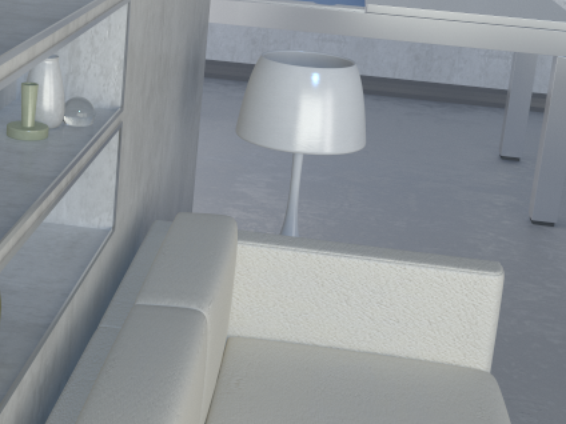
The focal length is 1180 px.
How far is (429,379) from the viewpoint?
263 cm

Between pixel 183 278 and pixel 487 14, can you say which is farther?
pixel 487 14

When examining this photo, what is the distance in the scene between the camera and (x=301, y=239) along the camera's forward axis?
277 cm

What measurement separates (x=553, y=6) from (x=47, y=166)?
3.94 metres

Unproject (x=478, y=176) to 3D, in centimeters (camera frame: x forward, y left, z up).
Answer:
(579, -92, 17)

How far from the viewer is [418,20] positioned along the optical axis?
16.1 feet

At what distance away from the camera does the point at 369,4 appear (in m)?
4.91

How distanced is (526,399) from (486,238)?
57.4 inches

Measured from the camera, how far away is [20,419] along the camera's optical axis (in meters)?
1.76

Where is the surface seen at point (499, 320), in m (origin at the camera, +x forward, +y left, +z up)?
(4.05, -0.70, -0.35)

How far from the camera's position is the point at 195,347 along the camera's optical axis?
6.53 ft

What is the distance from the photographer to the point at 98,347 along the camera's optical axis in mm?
2082

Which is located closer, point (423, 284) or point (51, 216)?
point (51, 216)

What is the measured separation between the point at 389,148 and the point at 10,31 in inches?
182

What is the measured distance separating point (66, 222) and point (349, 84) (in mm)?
976

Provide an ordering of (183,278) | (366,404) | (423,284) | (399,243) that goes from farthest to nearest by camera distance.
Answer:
(399,243) → (423,284) → (366,404) → (183,278)

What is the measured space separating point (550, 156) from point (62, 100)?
129 inches

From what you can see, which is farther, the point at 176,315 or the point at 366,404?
the point at 366,404

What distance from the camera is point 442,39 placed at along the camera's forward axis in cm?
492

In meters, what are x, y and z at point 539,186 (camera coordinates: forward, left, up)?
(5.08, -1.05, 0.11)

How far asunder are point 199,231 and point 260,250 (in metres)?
0.22

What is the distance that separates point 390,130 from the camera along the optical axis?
6549 mm

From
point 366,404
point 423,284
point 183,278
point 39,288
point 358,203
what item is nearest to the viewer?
point 39,288
